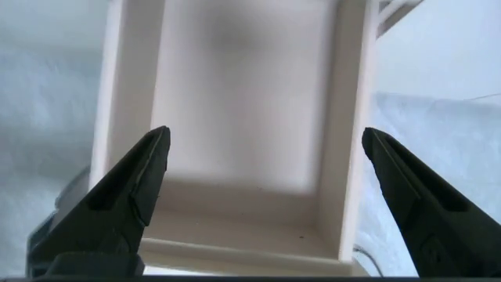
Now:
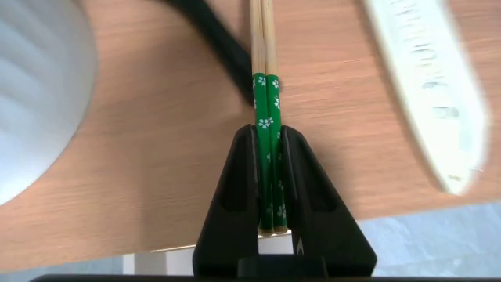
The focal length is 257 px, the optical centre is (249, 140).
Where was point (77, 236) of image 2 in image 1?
out of view
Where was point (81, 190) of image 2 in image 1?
out of view
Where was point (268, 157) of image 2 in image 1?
moved
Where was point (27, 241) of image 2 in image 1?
out of view
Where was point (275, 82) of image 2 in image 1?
out of view
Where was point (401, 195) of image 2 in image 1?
out of view
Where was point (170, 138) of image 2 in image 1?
out of view
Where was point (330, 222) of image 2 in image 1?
on the gripper
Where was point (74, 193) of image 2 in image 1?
out of view
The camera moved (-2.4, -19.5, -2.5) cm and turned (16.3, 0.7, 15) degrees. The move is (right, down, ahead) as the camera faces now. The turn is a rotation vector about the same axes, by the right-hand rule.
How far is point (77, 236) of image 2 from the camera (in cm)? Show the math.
Match in image 1: out of view, so can't triangulate
Estimated depth ≈ 16.0 cm
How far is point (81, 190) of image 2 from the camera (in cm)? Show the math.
Match in image 1: out of view, so can't triangulate
Estimated depth ≈ 16.4 cm
